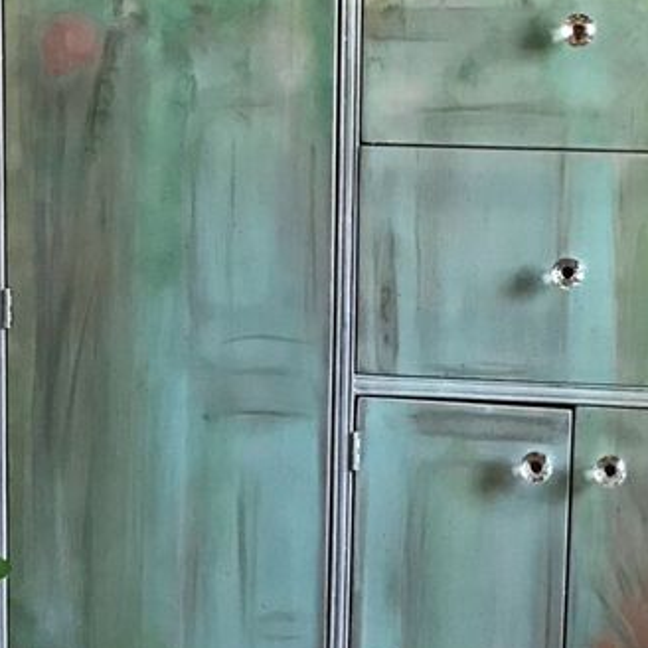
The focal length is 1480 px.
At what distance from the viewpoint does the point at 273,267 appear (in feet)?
5.70

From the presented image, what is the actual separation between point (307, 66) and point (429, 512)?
54 centimetres

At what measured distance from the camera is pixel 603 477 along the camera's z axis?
1.69 m

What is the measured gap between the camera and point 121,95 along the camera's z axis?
1.75 metres

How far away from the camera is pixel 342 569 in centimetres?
176

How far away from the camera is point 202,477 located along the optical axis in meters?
1.79

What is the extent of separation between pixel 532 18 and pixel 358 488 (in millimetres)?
581

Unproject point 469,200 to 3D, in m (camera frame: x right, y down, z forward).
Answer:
(0.17, -0.14, 1.69)

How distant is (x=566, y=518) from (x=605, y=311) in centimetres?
25

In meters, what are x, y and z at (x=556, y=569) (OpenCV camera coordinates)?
(0.27, 0.29, 1.71)

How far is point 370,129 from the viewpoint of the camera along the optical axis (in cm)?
170

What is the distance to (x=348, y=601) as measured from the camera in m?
1.77

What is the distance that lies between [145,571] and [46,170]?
19.5 inches

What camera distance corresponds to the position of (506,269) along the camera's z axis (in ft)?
5.53

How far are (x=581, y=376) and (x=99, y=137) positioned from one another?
63 cm

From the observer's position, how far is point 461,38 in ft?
5.47

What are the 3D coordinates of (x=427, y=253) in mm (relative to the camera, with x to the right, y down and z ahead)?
(120, -81, 1703)

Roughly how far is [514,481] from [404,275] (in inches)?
10.7
